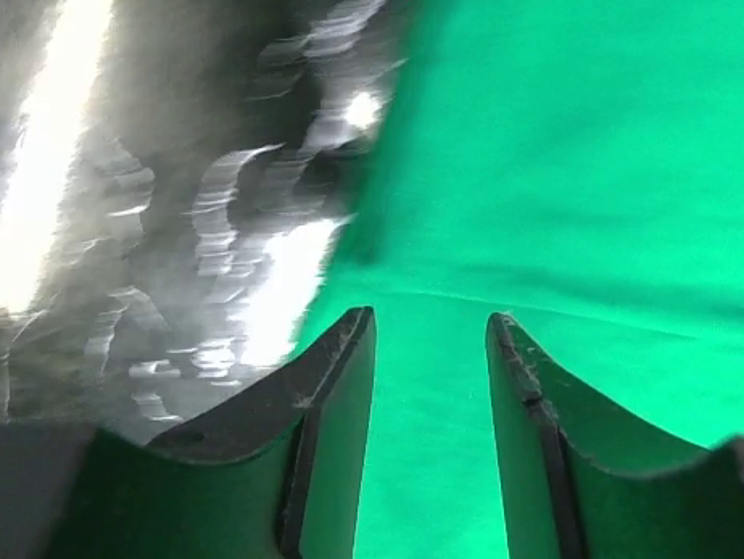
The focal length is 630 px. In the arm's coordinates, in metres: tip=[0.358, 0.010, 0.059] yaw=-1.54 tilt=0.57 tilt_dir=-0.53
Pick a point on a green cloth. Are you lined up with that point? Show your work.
Green cloth: at (646, 157)
Spot straight below the gripper: (384, 254)
Error right in the picture ~ 0.086 m
Error up in the picture ~ 0.024 m
Picture right, in the arm's axes = (cos(yaw), sin(yaw)) = (cos(-1.54), sin(-1.54)) = (0.031, -1.000)
Picture up, in the arm's axes = (-sin(yaw), cos(yaw)) = (1.000, 0.031)
Move = error right * picture right + error up * picture up = 0.086 * (0.031, -1.000) + 0.024 * (1.000, 0.031) = (0.027, -0.085) m
Goal = tip + move = (0.358, 0.010) + (0.027, -0.085) = (0.385, -0.075) m
Distance to move = sqrt(0.027**2 + (-0.085)**2) = 0.089 m
Lined up (within 0.02 m)? 0.089 >= 0.02, so no
